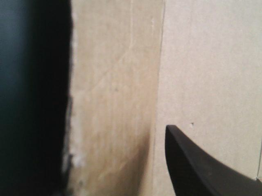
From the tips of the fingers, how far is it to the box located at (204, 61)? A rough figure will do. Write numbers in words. Four inches
